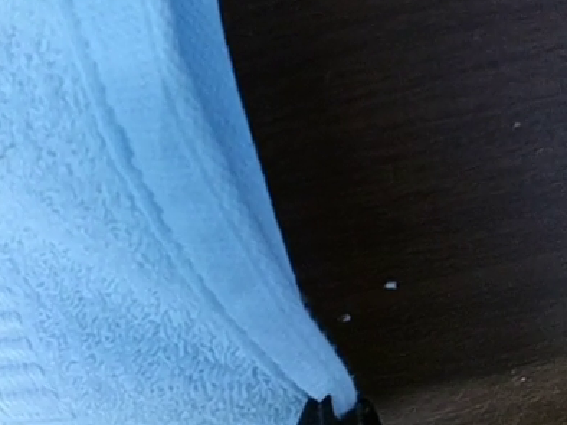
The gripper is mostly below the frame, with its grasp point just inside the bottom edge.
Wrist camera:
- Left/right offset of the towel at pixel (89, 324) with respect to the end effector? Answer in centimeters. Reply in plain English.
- Taken left-right from the claw, the towel at pixel (89, 324) is located 5.0 centimeters left.
